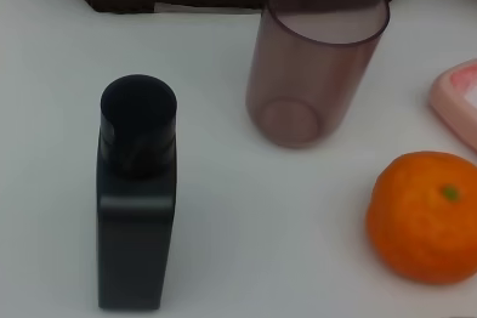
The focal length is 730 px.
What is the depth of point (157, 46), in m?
0.519
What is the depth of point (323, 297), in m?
0.412
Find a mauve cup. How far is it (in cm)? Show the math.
Position in the image: (324, 18)
Opposite edges: (259, 31), (361, 80)
Span in pixels = √((361 - 259)² + (80 - 31)²) = 113 px
Physical span ≈ 6.4 cm
Distance from the camera = focal length × physical span / span in pixels = 730 × 6.4 / 113 = 41.3 cm
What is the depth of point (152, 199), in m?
0.297
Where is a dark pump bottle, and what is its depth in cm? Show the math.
Position in the image: (138, 154)
Opposite edges: (97, 192), (174, 193)
Span in pixels = √((174 - 97)² + (193 - 192)²) = 77 px
Physical span ≈ 3.2 cm
Distance from the camera = focal length × physical span / span in pixels = 730 × 3.2 / 77 = 30.3 cm
